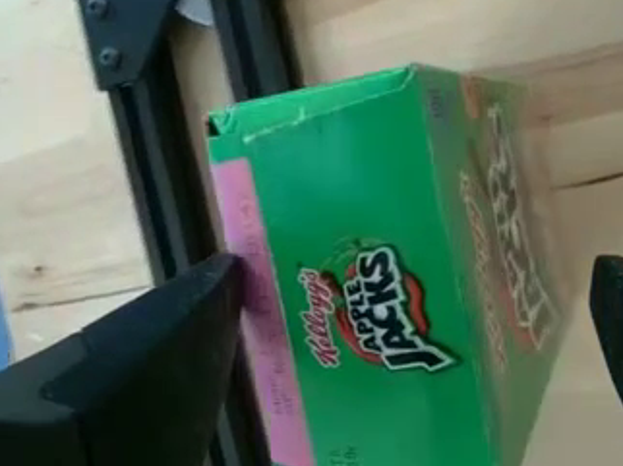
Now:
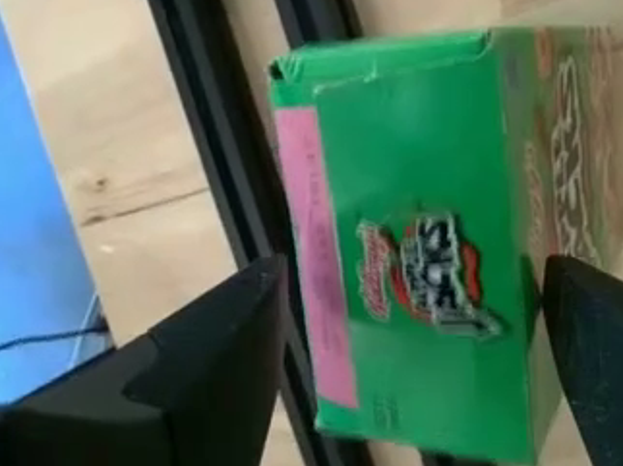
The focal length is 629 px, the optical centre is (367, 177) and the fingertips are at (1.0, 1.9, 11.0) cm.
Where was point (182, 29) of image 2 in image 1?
[139, 126]
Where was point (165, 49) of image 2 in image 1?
[120, 143]
